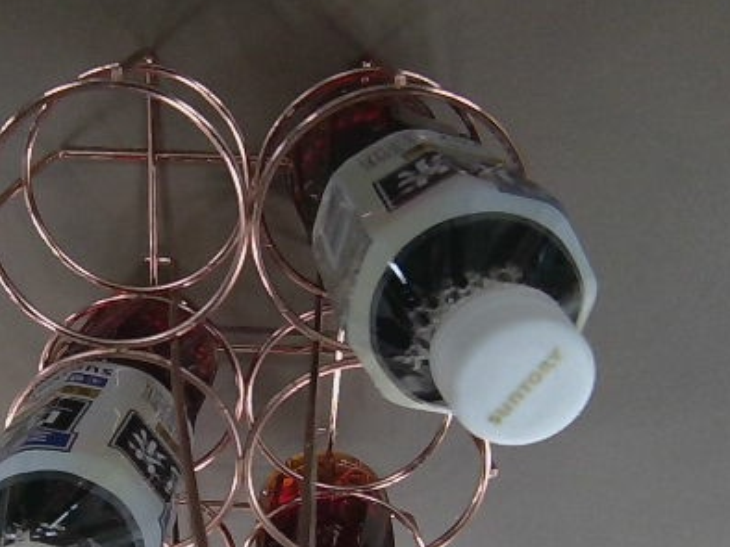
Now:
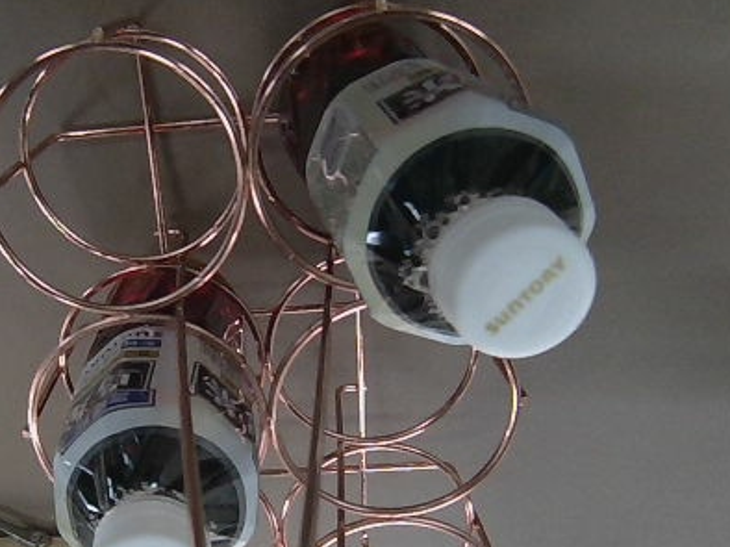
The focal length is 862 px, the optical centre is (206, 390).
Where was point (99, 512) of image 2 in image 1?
moved
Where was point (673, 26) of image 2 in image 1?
[681, 88]
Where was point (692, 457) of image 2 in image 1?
[696, 512]
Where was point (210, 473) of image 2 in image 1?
moved
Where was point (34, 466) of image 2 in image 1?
hidden
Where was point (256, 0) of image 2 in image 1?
[269, 53]
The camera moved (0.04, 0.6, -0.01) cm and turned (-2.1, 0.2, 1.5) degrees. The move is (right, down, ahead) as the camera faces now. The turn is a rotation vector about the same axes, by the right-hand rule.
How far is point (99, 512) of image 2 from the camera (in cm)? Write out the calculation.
In image 1: it moved, so can't triangulate
Depth by eye ≈ 26.1 cm
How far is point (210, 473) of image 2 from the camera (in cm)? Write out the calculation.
In image 1: it moved, so can't triangulate
Depth by eye ≈ 26.8 cm
